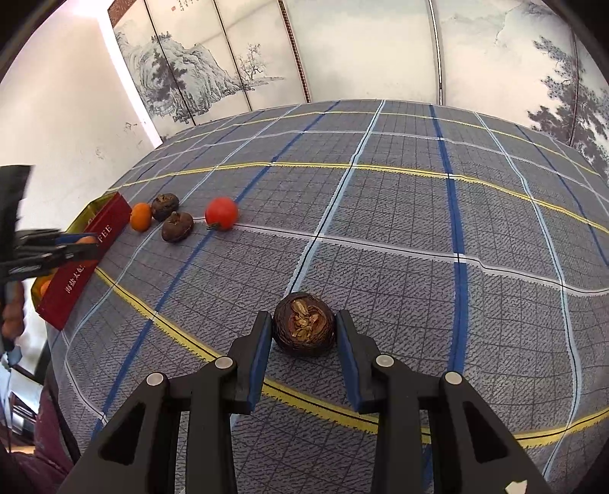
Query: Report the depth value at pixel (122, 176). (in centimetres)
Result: Maybe 56.3 cm.
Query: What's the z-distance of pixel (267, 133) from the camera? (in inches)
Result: It's about 14.7 in away.
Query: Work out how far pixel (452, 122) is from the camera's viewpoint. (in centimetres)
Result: Depth: 28.7 cm.
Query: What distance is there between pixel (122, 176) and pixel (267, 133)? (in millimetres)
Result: Around 561 mm, point to point.
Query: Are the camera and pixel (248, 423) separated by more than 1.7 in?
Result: Yes
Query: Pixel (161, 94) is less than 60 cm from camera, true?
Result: No
